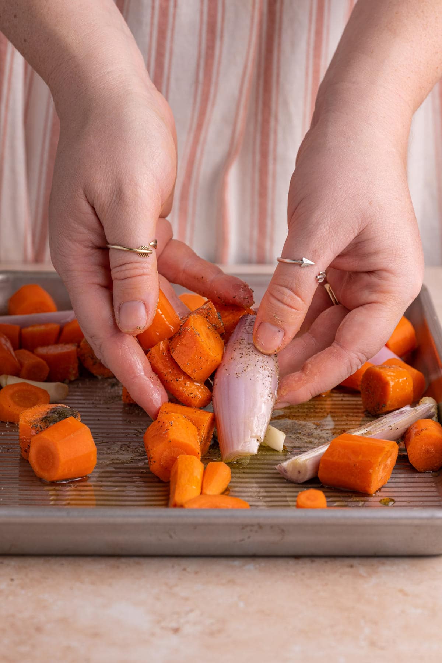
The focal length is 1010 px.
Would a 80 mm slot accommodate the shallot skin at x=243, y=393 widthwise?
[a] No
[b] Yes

b

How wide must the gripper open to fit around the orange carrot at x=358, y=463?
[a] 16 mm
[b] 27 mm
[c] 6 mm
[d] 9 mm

b

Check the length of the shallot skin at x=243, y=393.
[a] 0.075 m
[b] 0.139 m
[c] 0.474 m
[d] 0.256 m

a

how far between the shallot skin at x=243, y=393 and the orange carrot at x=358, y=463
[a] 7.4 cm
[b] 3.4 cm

a

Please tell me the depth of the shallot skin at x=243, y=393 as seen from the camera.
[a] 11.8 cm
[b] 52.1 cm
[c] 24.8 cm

b

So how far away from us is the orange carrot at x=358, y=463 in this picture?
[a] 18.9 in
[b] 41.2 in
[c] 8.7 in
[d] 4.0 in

a

